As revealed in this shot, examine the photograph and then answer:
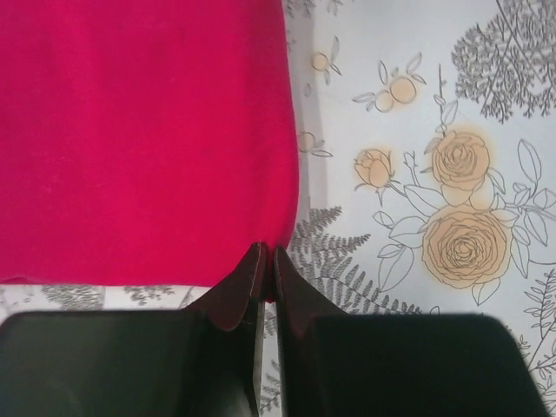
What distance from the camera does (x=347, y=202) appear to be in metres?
0.17

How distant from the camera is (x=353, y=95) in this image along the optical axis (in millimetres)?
164

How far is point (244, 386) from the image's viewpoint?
0.08 m

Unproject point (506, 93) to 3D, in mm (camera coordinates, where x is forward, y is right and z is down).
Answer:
(155, 109, -54)

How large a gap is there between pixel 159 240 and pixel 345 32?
0.14 meters

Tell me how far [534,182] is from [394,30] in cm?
9.6

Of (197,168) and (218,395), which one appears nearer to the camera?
(218,395)

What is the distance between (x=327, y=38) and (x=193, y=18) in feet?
0.21

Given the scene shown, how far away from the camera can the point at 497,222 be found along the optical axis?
15.8 centimetres

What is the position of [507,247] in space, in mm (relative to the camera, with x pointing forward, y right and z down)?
(158, 111, 17)

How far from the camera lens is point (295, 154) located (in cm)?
16.3

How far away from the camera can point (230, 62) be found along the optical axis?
6.17 inches

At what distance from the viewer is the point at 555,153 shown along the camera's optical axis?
0.504ft

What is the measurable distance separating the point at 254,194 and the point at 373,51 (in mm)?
88

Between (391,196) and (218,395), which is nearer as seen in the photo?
(218,395)

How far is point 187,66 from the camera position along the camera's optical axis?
0.523 ft

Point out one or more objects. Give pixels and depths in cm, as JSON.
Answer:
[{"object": "red shirt", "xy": [139, 129], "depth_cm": 16.5}]
